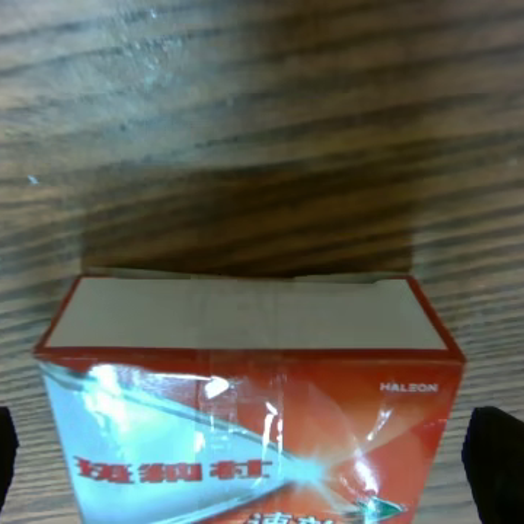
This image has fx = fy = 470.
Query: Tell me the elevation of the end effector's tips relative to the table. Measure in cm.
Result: 2.1 centimeters
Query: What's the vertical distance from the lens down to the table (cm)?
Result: 8.5 centimeters
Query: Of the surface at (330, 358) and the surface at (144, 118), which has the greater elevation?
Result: The surface at (330, 358)
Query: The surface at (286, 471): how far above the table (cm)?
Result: 3.0 centimeters
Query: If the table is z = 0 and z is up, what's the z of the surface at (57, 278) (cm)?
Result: 0.0 centimeters
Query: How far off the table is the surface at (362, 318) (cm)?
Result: 1.6 centimeters
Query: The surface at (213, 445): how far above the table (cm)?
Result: 3.0 centimeters
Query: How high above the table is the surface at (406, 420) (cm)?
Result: 2.9 centimeters
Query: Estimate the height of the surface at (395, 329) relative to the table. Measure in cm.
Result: 1.9 centimeters
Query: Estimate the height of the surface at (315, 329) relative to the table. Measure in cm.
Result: 1.9 centimeters
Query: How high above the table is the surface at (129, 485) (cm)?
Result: 3.0 centimeters
